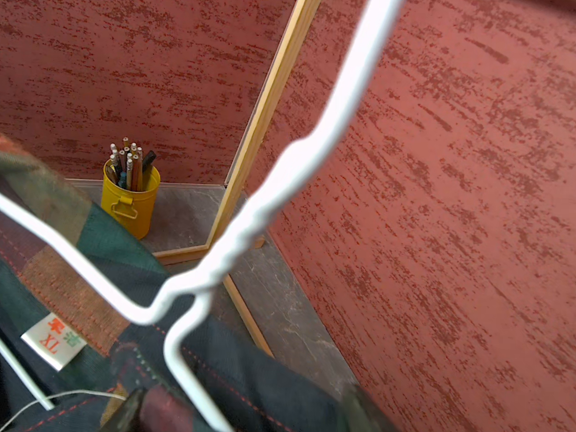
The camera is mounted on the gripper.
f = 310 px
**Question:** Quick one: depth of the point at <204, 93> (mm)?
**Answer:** The camera is 668 mm from the point at <204, 93>.

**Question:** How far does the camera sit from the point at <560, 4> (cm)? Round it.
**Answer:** Maybe 39 cm.

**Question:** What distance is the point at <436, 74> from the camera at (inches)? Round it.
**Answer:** Its depth is about 19 in.

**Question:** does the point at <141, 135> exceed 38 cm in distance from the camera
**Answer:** yes

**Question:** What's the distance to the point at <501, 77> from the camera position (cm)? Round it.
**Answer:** Approximately 43 cm.

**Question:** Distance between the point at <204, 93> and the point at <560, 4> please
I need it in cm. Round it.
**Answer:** About 55 cm.

